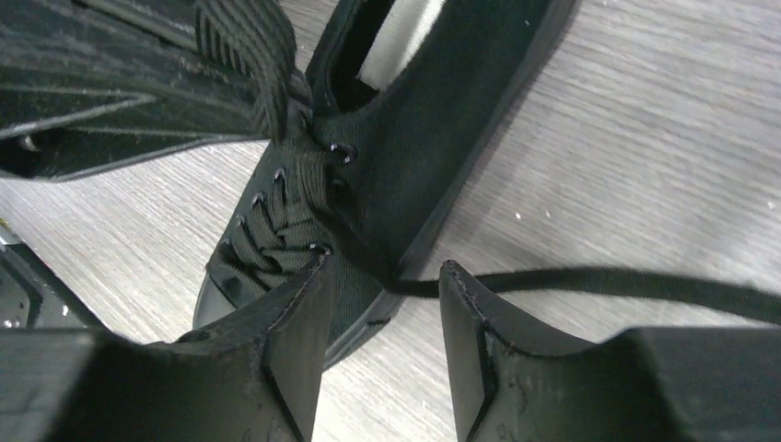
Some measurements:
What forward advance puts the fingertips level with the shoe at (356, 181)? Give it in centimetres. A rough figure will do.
2 cm.
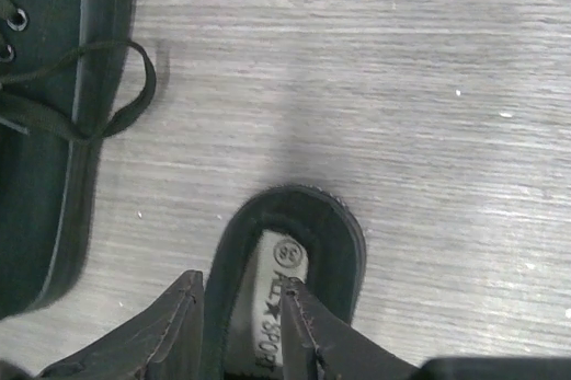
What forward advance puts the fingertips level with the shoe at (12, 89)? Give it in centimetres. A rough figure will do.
10 cm.
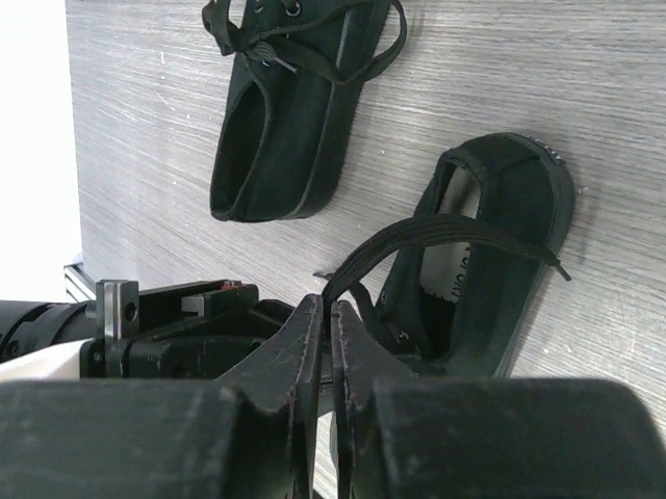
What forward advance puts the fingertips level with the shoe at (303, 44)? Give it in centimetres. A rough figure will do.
17 cm.
